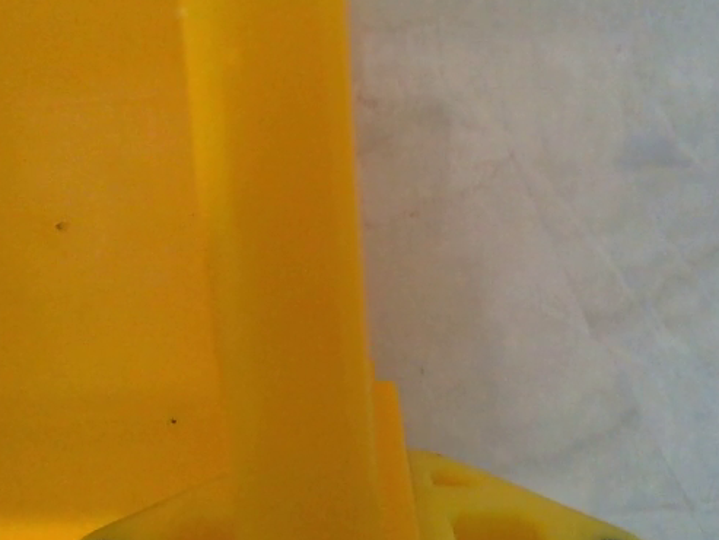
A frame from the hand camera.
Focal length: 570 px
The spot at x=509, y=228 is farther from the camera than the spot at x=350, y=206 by 7 centimetres.
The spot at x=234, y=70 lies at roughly 4 centimetres from the camera.
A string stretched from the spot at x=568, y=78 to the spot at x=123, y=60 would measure 8 centimetres.
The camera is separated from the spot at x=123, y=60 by 10 centimetres.
